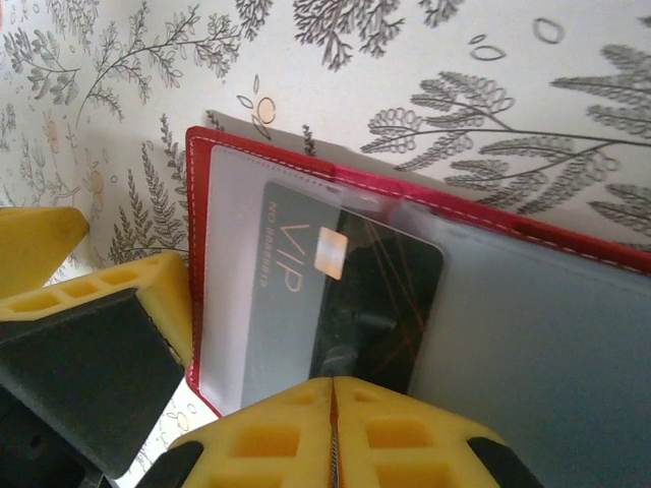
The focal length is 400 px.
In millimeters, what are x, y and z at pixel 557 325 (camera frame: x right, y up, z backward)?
(41, -15, -70)

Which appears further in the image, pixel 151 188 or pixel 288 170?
pixel 151 188

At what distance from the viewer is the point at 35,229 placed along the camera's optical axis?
191 millimetres

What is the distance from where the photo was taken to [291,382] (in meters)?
0.116

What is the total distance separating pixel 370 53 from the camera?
0.295ft

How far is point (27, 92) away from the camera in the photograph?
0.235 metres

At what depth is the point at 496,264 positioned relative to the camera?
0.247 ft

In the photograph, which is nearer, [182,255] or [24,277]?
[182,255]

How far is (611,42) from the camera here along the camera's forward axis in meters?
0.063

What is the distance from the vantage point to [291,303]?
0.111 meters

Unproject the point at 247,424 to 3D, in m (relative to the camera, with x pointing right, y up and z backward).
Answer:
(-0.014, -0.032, -0.069)

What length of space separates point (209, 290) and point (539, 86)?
0.373 feet

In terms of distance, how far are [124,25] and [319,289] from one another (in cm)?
13.4

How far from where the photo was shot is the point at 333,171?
0.099 m

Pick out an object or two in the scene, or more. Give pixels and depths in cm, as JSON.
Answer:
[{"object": "black rectangular plastic card", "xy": [356, 295], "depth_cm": 9.6}]
